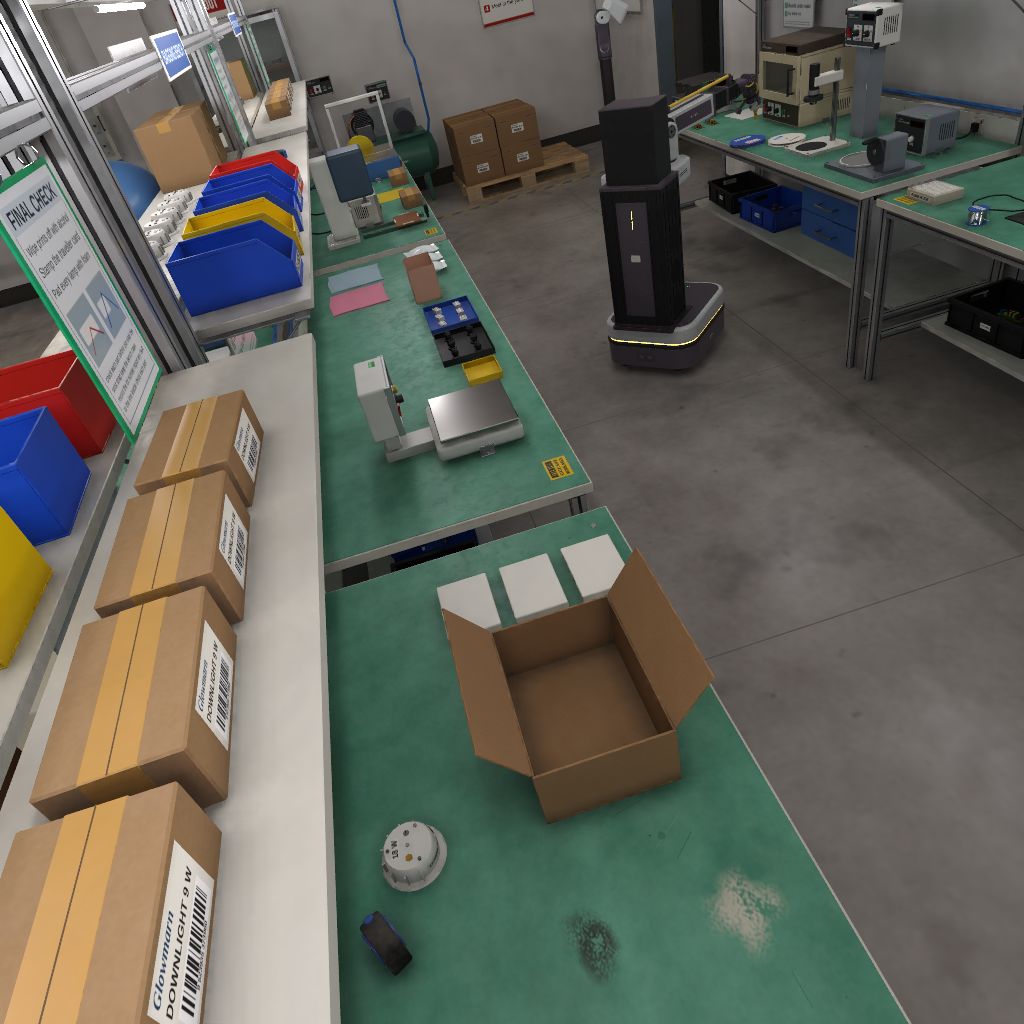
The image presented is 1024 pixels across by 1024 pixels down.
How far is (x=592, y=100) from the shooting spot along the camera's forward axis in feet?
24.713

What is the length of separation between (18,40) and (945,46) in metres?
3.698

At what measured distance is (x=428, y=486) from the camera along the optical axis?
1.894 meters

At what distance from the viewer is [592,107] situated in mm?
7571

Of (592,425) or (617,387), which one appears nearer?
(592,425)

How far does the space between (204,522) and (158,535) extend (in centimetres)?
4.7

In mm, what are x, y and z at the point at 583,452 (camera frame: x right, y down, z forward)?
(325, -270, 3288)

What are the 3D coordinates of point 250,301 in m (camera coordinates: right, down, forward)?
(-0.527, -0.424, 1.461)

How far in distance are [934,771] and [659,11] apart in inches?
241.24

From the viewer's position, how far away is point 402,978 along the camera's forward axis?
98.6cm

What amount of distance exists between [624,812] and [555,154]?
7189mm

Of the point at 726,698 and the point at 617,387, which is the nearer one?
the point at 726,698

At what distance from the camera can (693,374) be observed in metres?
3.625

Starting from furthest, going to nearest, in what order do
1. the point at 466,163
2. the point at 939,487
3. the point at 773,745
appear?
the point at 466,163, the point at 939,487, the point at 773,745

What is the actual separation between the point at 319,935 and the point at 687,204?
5.273 m

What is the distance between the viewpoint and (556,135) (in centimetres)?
764.5

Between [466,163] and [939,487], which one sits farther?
[466,163]

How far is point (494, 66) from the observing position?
7.154m

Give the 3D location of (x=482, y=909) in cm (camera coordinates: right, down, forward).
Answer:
(-4.2, 56.8, 103.5)

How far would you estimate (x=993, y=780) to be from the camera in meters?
1.812

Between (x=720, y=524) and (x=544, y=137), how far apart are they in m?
6.330

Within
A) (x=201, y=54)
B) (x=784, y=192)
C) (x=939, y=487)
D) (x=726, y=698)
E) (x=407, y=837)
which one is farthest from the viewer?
(x=784, y=192)

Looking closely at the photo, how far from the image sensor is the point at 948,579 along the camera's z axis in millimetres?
2322
